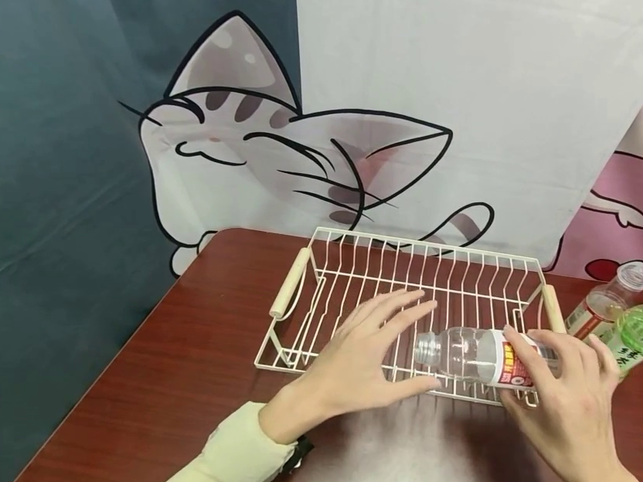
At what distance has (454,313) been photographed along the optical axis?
2.094 ft

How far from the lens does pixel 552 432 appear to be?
1.035 ft

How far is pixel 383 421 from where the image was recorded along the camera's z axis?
0.52 meters

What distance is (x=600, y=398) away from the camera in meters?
0.31

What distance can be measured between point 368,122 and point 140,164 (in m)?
0.35

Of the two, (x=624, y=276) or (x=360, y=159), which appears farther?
(x=360, y=159)

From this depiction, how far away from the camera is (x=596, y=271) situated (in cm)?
67.3

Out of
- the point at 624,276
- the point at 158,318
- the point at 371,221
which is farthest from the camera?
the point at 371,221

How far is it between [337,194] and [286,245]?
18.9 cm

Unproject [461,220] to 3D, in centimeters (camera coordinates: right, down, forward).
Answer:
(27.4, -4.5, 66.9)

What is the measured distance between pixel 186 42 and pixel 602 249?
0.83 meters

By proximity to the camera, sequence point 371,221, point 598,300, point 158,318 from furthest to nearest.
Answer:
point 371,221 > point 158,318 > point 598,300

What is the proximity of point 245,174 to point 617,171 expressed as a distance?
26.39 inches

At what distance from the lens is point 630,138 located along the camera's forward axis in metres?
0.47

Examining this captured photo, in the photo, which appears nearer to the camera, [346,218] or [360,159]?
[360,159]

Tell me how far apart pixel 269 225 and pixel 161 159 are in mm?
251

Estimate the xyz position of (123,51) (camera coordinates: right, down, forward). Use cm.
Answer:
(-26.7, -29.0, 54.2)

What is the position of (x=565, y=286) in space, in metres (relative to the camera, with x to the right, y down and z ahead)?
(0.520, 0.109, 0.697)

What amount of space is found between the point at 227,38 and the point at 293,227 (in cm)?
39.8

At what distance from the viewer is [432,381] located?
0.36 m

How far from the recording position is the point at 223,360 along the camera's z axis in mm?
598

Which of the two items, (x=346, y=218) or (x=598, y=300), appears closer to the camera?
(x=598, y=300)

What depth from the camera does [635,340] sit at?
422mm
